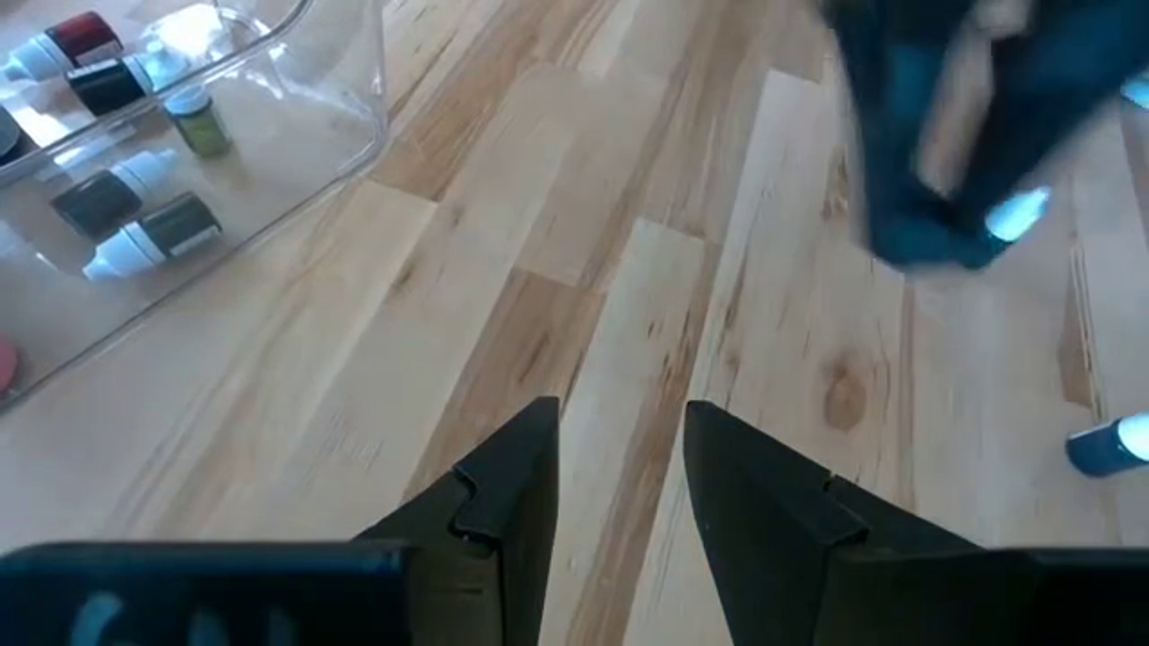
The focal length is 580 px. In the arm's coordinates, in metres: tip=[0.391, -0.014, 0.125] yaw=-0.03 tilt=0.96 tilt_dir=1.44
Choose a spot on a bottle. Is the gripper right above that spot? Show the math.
Bottle: at (182, 226)
Spot straight below the gripper: (562, 566)
Error right in the image ≈ -0.165 m
Error up in the image ≈ 0.126 m
Image right, in the arm's axes = (cos(yaw), sin(yaw)) = (cos(-0.03), sin(-0.03)) = (1.000, -0.030)
Image up, in the arm's axes = (-sin(yaw), cos(yaw)) = (0.030, 1.000)
Move = error right · image right + error up · image up = -0.165 · (1.000, -0.030) + 0.126 · (0.030, 1.000) = (-0.161, 0.131) m
Goal = tip + move = (0.391, -0.014) + (-0.161, 0.131) = (0.230, 0.117) m
Length of the move = √((-0.161)² + 0.131²) = 0.208 m
Lined up (within 0.02 m)? 0.208 ≥ 0.02, so no
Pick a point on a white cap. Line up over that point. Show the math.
White cap: at (140, 171)
Spot straight below the gripper: (562, 566)
Error right in the image ≈ -0.194 m
Error up in the image ≈ 0.158 m
Image right, in the arm's axes = (cos(yaw), sin(yaw)) = (cos(-0.03), sin(-0.03)) = (1.000, -0.030)
Image up, in the arm's axes = (-sin(yaw), cos(yaw)) = (0.030, 1.000)
Move = error right · image right + error up · image up = -0.194 · (1.000, -0.030) + 0.158 · (0.030, 1.000) = (-0.189, 0.164) m
Goal = tip + move = (0.391, -0.014) + (-0.189, 0.164) = (0.202, 0.150) m
Length of the move = √((-0.189)² + 0.164²) = 0.250 m
Already lined up (within 0.02 m)? 0.250 ≥ 0.02, so no
